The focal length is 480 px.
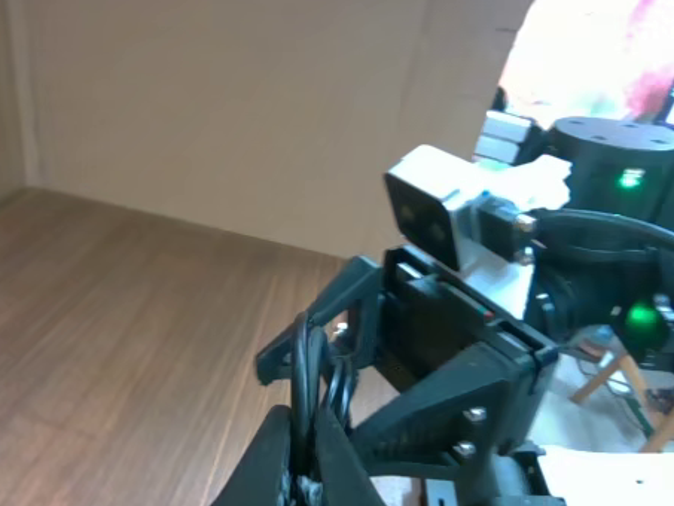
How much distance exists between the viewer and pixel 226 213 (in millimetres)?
894

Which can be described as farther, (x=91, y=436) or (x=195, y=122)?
(x=195, y=122)

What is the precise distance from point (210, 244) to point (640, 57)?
2103 millimetres

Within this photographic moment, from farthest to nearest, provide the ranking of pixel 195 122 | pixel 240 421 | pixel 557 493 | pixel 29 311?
pixel 195 122
pixel 29 311
pixel 240 421
pixel 557 493

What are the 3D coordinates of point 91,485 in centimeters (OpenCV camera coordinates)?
(-23.9, 22.6, 44.8)

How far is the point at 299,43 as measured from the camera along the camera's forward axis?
0.74 m

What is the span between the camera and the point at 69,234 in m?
0.79

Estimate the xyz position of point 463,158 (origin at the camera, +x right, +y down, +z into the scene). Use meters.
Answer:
(0.207, -0.156, 0.814)

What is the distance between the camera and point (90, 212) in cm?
86.1

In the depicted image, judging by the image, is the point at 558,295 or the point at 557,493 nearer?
the point at 558,295

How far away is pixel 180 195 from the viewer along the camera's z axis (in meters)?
0.88

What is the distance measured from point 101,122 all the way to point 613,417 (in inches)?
78.27

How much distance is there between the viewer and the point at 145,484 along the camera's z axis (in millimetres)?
464

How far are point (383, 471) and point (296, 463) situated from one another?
0.421 ft

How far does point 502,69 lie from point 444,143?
13.7 cm

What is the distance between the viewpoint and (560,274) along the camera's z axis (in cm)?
25.2

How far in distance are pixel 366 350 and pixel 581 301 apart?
4.45 inches

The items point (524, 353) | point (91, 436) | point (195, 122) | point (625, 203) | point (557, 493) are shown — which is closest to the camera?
point (524, 353)

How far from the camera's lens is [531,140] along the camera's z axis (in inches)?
50.96

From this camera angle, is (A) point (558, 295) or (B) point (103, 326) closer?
(A) point (558, 295)

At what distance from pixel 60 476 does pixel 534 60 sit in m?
2.30

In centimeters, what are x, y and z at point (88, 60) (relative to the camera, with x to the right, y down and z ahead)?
(-41.2, -32.0, 77.2)

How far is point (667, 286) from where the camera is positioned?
0.824ft
